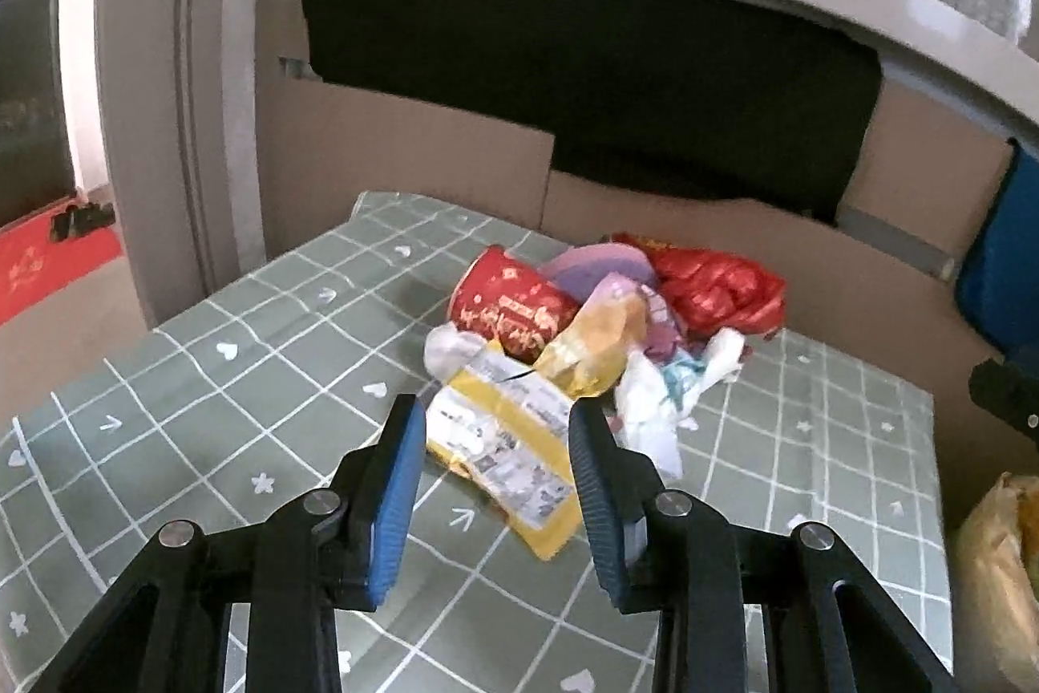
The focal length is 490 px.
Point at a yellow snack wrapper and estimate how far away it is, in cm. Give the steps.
Location: (499, 423)
Edges: (481, 489), (569, 398)
Size in pixels = sqrt((569 - 481)^2 + (489 - 398)^2) = 127 px
True size: about 6.5 cm
Distance from the camera = focal length * true size / size in pixels = 490 * 6.5 / 127 = 25.1 cm
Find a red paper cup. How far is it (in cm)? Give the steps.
Location: (503, 299)
Edges: (462, 276), (553, 337)
Size in pixels = sqrt((553 - 462)^2 + (337 - 276)^2) = 110 px
True size: about 7.0 cm
Distance from the camera = focal length * true size / size in pixels = 490 * 7.0 / 110 = 31.2 cm
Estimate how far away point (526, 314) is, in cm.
30.9
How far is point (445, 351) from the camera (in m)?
0.30
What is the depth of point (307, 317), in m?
0.34
